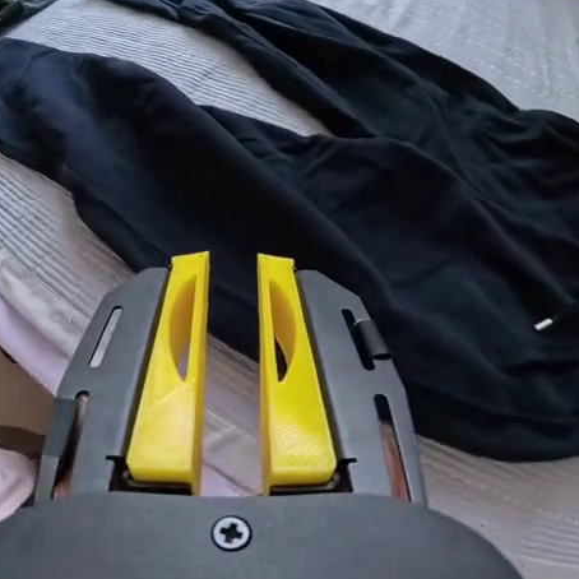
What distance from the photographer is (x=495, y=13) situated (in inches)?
24.54

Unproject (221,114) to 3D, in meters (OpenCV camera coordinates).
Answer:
(-0.081, -0.216, 0.399)

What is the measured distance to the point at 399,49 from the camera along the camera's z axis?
0.50 metres

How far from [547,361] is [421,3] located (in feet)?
2.45

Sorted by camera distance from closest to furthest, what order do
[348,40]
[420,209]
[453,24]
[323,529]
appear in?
[323,529], [420,209], [348,40], [453,24]

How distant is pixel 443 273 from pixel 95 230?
372mm

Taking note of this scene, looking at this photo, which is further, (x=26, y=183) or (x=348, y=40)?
(x=348, y=40)

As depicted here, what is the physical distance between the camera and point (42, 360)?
1.060ft

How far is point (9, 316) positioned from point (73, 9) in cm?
71.9

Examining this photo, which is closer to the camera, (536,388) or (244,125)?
(536,388)

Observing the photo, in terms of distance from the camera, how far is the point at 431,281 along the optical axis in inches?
13.82

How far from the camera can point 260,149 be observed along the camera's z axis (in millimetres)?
388

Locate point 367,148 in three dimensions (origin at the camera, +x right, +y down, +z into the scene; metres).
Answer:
(0.091, -0.154, 0.375)

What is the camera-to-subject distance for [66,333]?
0.33 meters

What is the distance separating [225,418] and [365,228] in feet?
0.77

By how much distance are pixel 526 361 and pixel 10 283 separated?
57.0 cm

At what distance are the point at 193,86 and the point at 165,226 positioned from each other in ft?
0.81

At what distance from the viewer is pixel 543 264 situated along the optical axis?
0.37 meters

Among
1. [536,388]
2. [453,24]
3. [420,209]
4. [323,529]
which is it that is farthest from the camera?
[453,24]

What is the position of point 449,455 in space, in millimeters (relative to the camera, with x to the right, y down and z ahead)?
(159, 162, 314)

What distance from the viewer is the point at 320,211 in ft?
1.21

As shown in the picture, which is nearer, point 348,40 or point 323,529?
point 323,529

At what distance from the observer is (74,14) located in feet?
1.76
